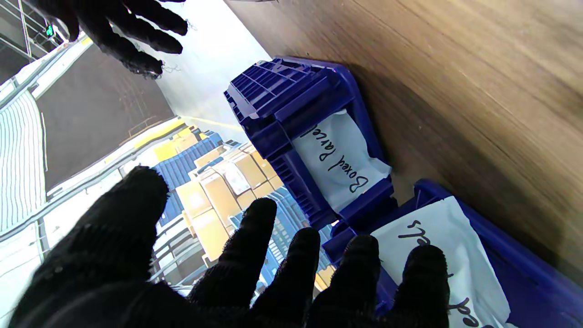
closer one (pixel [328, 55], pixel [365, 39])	Pixel [365, 39].
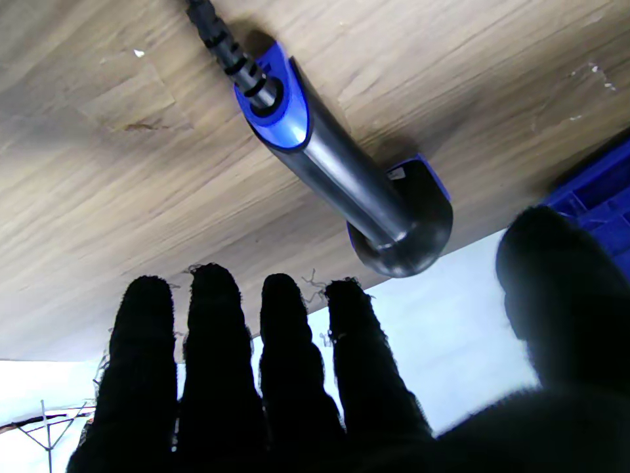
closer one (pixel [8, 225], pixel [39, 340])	Pixel [8, 225].
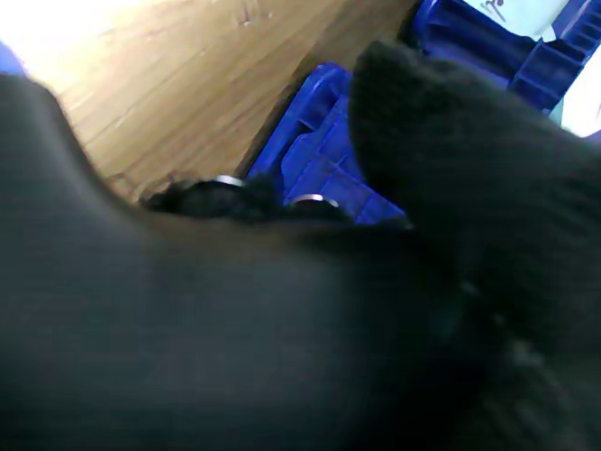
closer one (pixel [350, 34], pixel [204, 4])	Pixel [204, 4].
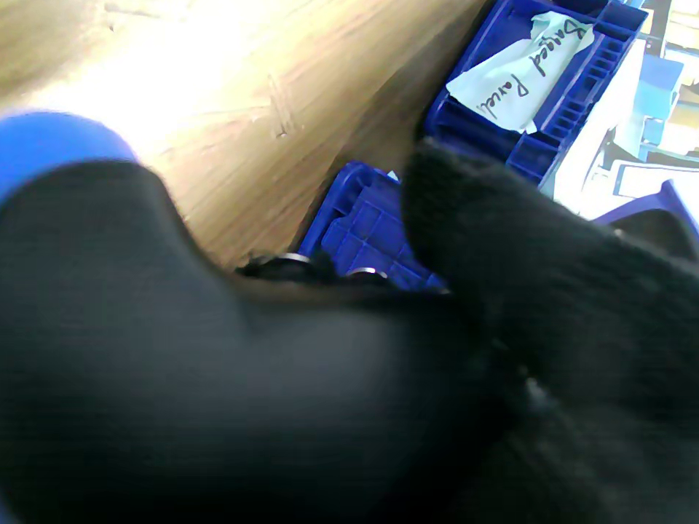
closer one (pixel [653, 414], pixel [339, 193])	Pixel [653, 414].
